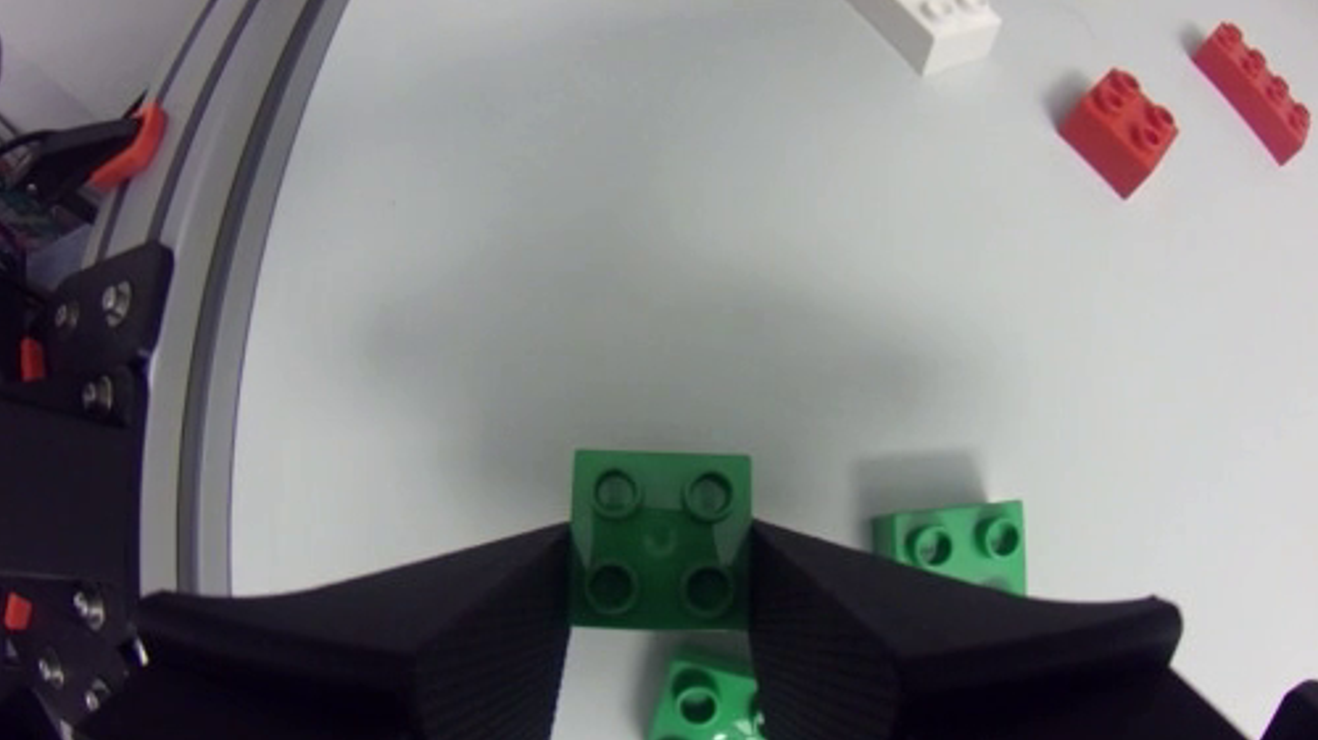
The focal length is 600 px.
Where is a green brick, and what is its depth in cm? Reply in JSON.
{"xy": [660, 530], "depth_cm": 10.5}
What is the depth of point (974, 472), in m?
0.133
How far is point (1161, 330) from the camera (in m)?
0.135
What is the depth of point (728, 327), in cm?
14.8
